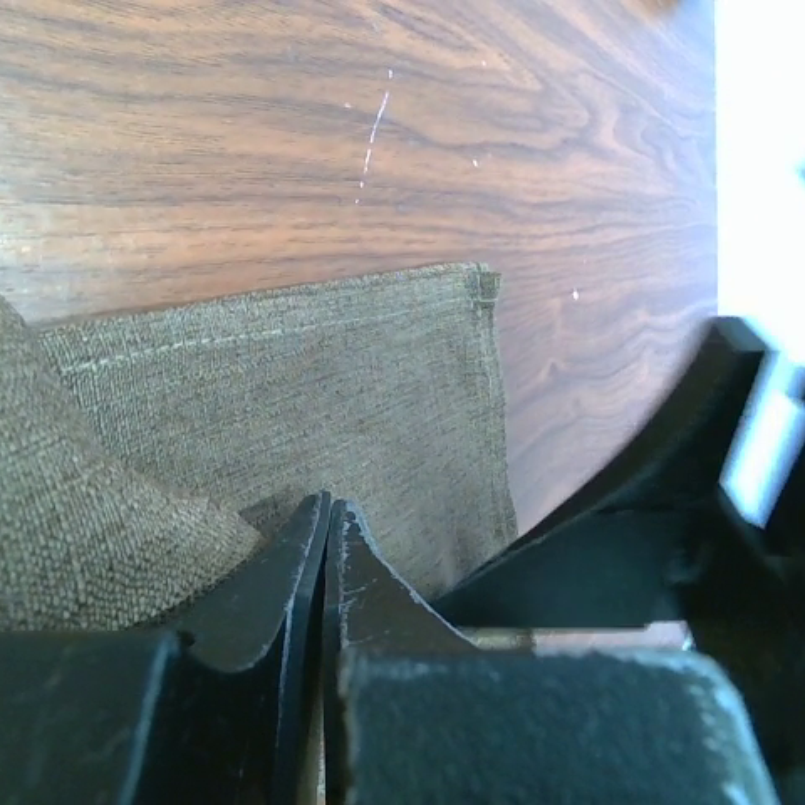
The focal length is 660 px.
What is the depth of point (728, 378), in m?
0.16
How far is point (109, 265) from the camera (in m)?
0.12
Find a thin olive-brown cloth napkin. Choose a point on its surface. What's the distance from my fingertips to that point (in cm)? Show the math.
Where the fingertips would meet: pixel (330, 516), depth ~ 14.8 cm
Thin olive-brown cloth napkin: pixel (71, 477), depth ~ 10.6 cm
Ahead = object depth - fingertip depth = 10.6 - 14.8 = -4.2 cm
Right of the fingertips ~ -4.0 cm
Down from the fingertips ~ -1.3 cm
Distance = sqrt(ahead**2 + right**2 + down**2) = sqrt((-4.2)**2 + (-4.0)**2 + (-1.3)**2) = 5.9 cm
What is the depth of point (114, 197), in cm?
12.1
